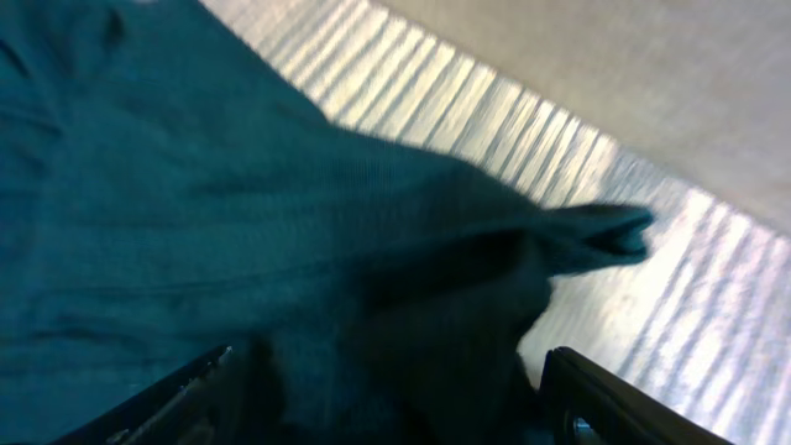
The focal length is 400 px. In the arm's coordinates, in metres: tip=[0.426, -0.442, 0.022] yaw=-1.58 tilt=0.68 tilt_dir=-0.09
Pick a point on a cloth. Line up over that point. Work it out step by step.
Cloth: at (215, 221)
Where the gripper would land: (389, 364)
Offset right in the picture ~ -0.049 m
Offset up in the picture ~ 0.038 m
Picture right, in the arm's axes = (cos(yaw), sin(yaw)) = (cos(-1.58), sin(-1.58)) = (-0.009, -1.000)
Picture up, in the arm's axes = (-sin(yaw), cos(yaw)) = (1.000, -0.009)
Move = offset right * picture right + offset up * picture up = -0.049 * (-0.009, -1.000) + 0.038 * (1.000, -0.009) = (0.038, 0.049) m
Goal = tip + move = (0.426, -0.442) + (0.038, 0.049) = (0.464, -0.393) m
Length of the move = sqrt(0.038**2 + 0.049**2) = 0.062 m
Lined up before the move (within 0.02 m)? 0.062 >= 0.02, so no
